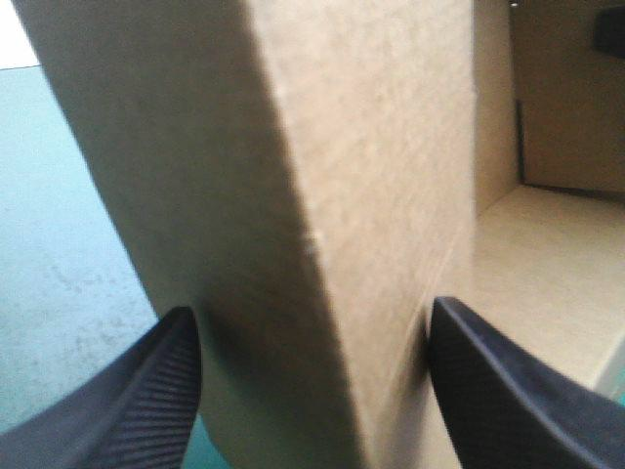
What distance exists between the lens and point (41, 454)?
62 millimetres

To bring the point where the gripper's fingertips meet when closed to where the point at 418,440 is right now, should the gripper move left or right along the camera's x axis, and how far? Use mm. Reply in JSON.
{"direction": "right", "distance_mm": 27}

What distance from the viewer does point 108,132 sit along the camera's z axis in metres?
0.11

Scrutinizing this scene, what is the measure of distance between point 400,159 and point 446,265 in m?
0.05

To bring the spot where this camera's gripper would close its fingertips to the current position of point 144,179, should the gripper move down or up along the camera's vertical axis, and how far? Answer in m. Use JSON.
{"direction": "up", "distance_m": 0.038}

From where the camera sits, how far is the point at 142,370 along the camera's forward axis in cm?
8.6

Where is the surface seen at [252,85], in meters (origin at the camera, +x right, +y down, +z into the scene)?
(-0.008, -0.017, 0.065)

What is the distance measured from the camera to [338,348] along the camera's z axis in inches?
3.29

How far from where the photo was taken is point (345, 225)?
3.16 inches

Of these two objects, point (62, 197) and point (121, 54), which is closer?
point (121, 54)

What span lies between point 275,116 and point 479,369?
0.06m

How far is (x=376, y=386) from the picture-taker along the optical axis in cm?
9.7

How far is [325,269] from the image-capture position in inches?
3.01

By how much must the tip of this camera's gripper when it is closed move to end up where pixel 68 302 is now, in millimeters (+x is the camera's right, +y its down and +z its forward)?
(-201, 45, 286)

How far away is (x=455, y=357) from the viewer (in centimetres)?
10.0

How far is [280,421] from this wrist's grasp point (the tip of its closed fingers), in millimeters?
23

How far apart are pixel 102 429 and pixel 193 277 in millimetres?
46

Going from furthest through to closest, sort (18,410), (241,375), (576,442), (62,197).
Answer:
1. (62,197)
2. (18,410)
3. (241,375)
4. (576,442)

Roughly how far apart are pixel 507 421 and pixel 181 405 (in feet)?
0.21

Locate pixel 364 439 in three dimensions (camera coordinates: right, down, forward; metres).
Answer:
(0.011, 0.044, 0.094)

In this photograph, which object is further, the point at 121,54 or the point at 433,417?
the point at 433,417

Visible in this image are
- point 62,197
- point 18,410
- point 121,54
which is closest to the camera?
point 121,54

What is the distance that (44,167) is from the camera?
0.47m

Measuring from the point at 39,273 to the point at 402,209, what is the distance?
399 mm

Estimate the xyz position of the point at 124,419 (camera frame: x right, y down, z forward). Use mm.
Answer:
(-28, 32, 75)

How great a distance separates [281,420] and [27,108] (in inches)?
19.88

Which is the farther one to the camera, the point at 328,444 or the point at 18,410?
the point at 18,410
